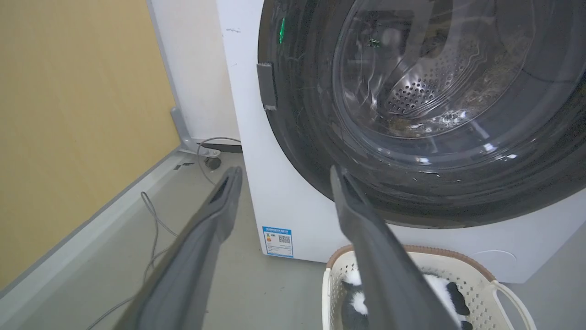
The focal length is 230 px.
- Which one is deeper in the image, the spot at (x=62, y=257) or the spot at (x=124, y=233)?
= spot at (x=124, y=233)
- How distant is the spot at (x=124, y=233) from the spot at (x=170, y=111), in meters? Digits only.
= 0.50
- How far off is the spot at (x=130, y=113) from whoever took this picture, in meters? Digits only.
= 0.77
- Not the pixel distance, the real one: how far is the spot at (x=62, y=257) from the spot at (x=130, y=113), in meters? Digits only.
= 0.48
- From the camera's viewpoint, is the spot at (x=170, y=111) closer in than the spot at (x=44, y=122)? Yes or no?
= No.
